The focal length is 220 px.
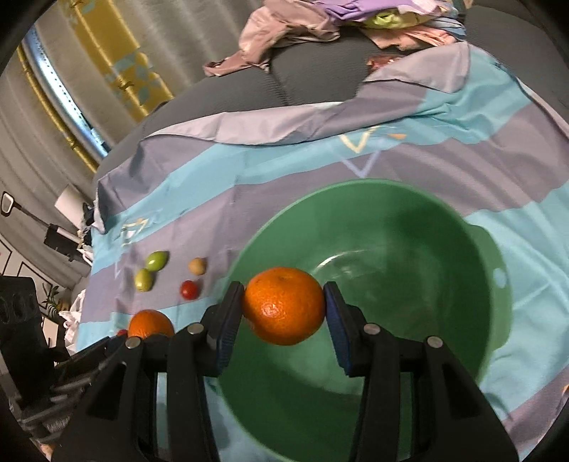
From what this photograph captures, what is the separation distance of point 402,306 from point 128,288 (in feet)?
1.48

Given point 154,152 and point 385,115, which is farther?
point 154,152

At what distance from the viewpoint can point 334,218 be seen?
18.3 centimetres

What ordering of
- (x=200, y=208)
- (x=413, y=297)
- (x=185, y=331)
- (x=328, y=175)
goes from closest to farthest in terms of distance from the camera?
(x=185, y=331) < (x=413, y=297) < (x=328, y=175) < (x=200, y=208)

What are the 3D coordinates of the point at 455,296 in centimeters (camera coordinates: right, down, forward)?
(12.0, 4.6, 11.5)

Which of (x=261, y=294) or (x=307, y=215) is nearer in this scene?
(x=261, y=294)

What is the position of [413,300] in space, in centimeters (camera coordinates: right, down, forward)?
(10.7, 5.7, 15.4)

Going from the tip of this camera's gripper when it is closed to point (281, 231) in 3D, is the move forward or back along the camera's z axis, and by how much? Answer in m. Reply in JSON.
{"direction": "forward", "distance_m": 0.065}

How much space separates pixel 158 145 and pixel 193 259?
15.87 inches

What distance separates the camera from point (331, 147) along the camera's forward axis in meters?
0.35

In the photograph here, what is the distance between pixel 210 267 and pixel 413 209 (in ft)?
0.88

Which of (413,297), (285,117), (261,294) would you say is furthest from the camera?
(285,117)

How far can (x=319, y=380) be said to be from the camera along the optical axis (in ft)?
0.53

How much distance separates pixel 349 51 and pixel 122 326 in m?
0.77

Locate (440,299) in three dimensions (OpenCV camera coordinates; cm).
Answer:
(12.1, 5.2, 13.4)

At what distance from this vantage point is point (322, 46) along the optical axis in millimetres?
380

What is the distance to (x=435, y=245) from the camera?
12.9 cm

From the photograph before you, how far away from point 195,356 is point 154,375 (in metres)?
0.02

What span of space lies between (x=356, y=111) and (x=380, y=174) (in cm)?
16.5

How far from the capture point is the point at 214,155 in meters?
0.50

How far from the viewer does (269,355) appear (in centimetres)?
18.1

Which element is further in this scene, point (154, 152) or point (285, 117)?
point (154, 152)

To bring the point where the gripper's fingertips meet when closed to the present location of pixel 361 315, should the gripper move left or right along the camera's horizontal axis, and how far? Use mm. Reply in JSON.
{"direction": "right", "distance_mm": 33}

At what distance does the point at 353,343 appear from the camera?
7.2cm

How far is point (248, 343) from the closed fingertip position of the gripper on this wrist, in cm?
9.2

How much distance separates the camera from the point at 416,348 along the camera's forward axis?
0.07 meters

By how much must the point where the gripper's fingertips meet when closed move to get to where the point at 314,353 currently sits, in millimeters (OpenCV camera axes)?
(26, 75, 49)
